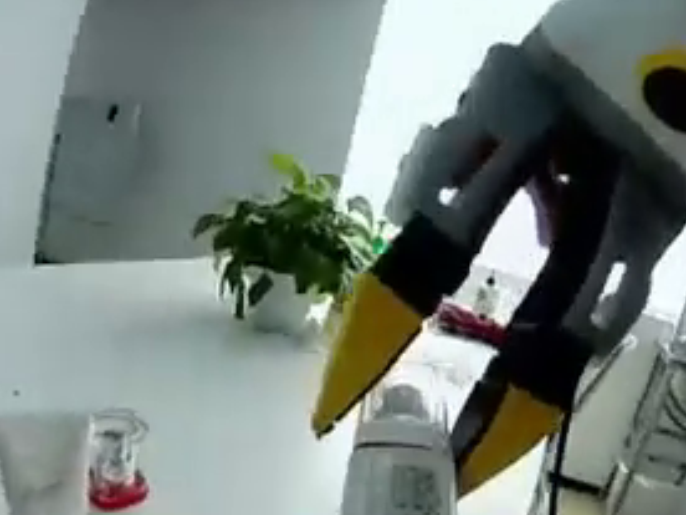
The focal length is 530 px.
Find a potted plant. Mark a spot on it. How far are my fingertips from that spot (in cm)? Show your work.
Where the fingertips would meet: pixel (352, 496), depth ≈ 12.4 cm
Potted plant: pixel (289, 255), depth ≈ 103.2 cm
Ahead = object depth - fingertip depth = 103.2 - 12.4 = 90.8 cm
Right of the fingertips ≈ -14.2 cm
Down from the fingertips ≈ -12.7 cm
Total distance = sqrt(ahead^2 + right^2 + down^2) = sqrt(90.8^2 + (-14.2)^2 + (-12.7)^2) = 92.8 cm
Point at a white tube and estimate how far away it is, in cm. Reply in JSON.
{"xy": [41, 449], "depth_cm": 22.4}
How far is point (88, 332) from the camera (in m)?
0.808
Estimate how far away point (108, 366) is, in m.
0.705
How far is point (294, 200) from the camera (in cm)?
106.5
